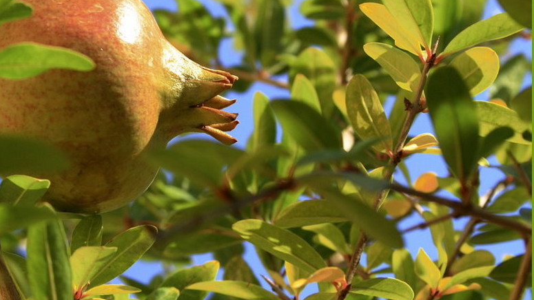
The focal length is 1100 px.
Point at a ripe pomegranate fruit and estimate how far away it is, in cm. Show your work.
Location: (100, 96)
Edge pixels: (3, 24), (234, 142)
Size in pixels = √((234 − 3)² + (142 − 24)²) = 259 px
Actual size ≈ 8.9 cm
Depth = focal length × actual size / size in pixels = 1100 × 8.9 / 259 = 37.8 cm
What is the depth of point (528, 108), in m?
0.309
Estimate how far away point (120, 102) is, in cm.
36.9
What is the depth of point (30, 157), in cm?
26.9
